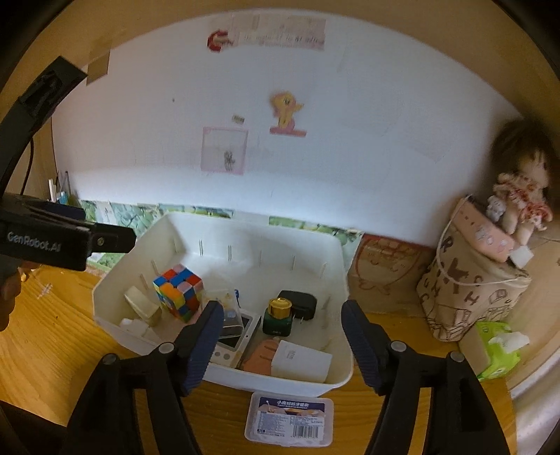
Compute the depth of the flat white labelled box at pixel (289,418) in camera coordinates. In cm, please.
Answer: 16.7 cm.
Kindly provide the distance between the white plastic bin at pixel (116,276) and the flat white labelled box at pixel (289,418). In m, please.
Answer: 0.280 m.
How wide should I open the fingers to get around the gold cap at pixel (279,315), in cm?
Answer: 2.8 cm.
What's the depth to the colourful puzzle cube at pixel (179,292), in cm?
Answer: 25.6 cm.
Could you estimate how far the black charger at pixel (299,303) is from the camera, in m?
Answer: 0.303 m.
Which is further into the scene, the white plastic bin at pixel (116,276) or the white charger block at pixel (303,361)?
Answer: The white plastic bin.
